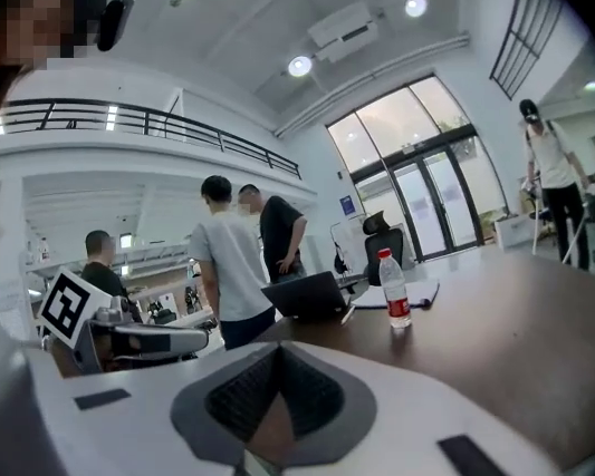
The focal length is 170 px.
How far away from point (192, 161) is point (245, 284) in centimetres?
196.2

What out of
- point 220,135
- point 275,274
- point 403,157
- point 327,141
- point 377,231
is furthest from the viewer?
point 327,141

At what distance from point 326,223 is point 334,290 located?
3859 mm

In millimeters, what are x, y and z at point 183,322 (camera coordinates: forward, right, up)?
(1452, -1239, -904)

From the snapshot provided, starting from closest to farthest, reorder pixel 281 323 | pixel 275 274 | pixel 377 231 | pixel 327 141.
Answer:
1. pixel 281 323
2. pixel 275 274
3. pixel 377 231
4. pixel 327 141

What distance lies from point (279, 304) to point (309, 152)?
15.331 feet

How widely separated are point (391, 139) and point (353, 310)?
455.8 cm

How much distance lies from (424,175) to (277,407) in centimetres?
467.7

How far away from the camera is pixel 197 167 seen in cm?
191.8

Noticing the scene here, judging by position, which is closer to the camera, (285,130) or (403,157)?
(403,157)

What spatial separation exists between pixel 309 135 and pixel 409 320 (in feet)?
16.828

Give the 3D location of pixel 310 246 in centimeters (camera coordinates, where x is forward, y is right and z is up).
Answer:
(449.1, 36.0, -23.5)

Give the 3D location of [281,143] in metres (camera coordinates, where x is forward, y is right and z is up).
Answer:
(4.727, -0.421, 2.819)

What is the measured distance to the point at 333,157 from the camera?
4.221 meters

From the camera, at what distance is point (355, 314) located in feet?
1.952

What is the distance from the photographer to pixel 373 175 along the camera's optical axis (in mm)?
3995

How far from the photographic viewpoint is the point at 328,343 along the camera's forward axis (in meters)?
0.448

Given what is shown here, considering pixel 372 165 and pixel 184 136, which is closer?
pixel 184 136

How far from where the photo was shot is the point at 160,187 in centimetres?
172.8

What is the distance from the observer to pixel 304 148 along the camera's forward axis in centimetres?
456.3

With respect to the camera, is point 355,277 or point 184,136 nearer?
point 184,136

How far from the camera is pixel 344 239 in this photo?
3720mm

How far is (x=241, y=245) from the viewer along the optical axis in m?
0.940
